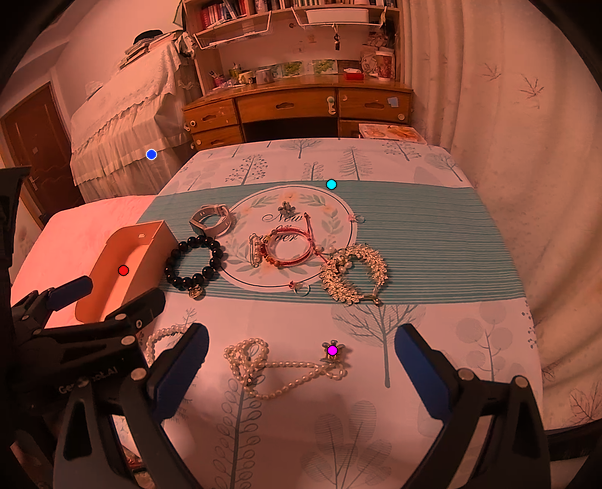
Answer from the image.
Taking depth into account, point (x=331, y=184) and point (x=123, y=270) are 37.9 cm apart.
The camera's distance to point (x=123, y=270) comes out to 29.7 cm.
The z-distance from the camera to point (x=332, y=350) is 19.0 cm.
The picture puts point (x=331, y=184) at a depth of 36.5 cm.
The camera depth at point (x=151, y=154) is 107.9 cm.
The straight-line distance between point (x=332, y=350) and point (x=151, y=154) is 148.1 cm.
